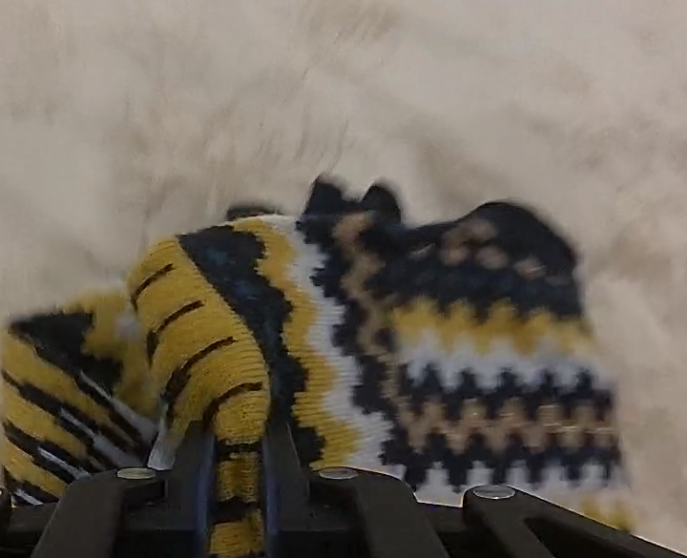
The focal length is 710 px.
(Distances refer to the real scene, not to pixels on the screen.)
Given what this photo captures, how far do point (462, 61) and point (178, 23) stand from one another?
0.520 feet

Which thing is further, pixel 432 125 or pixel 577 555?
pixel 432 125

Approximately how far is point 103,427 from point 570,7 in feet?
1.434

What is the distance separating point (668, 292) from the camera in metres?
0.375

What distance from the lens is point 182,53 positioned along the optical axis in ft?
0.894

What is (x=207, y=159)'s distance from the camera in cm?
25.8

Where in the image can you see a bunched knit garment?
[488,365]

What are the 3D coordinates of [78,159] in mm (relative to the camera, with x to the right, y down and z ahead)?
(-90, -41, 229)

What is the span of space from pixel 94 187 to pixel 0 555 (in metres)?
0.169

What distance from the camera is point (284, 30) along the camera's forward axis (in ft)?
1.018

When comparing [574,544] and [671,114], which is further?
[671,114]

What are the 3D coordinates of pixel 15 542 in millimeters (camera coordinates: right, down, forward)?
(-42, 35, 82)

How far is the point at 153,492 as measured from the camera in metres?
0.098

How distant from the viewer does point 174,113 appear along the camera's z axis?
25.8 cm

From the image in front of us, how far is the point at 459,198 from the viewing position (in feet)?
1.061

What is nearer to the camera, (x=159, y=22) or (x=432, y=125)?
(x=159, y=22)

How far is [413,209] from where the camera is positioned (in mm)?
304

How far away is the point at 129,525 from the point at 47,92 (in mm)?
192
